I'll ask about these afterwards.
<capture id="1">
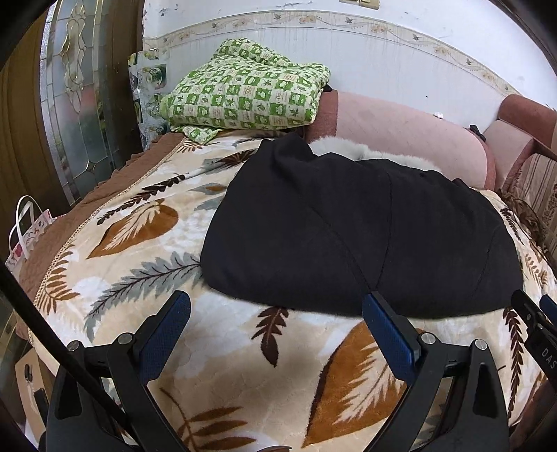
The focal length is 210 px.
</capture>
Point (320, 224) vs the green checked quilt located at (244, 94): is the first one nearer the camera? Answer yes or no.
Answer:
Yes.
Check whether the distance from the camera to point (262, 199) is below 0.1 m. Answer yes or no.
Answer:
No.
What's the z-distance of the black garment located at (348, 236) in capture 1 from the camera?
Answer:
About 0.189 m.
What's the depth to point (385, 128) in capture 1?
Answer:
About 0.547 m.
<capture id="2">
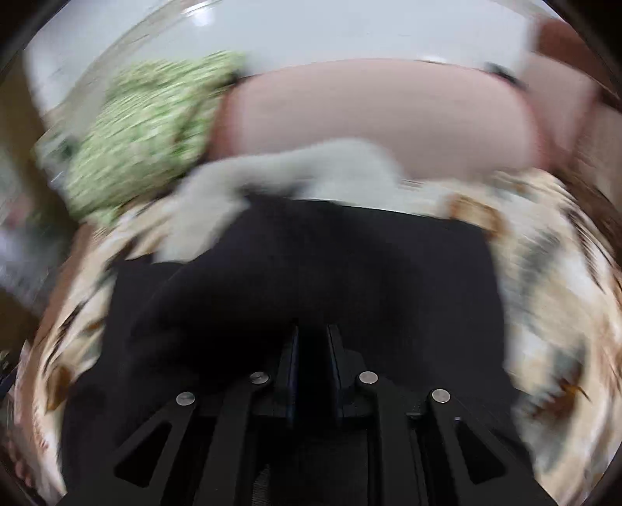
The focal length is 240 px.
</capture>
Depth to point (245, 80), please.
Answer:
About 0.410 m.
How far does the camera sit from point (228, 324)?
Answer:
About 0.112 m.
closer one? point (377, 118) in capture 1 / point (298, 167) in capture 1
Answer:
Point (298, 167) in capture 1.
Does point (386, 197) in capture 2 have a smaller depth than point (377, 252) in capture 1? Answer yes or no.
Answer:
No.
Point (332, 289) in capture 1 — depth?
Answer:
About 0.181 m.
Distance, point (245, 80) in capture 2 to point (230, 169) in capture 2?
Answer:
About 0.307 m.
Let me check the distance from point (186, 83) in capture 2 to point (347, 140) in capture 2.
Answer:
About 0.353 m.
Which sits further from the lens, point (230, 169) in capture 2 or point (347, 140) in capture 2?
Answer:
Point (230, 169) in capture 2.
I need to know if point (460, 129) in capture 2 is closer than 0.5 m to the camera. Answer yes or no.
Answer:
Yes.
